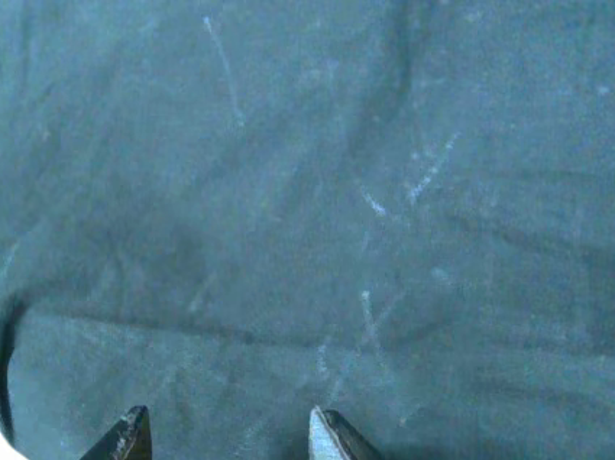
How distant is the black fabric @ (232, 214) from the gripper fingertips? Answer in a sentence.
I estimate 3.6 in.
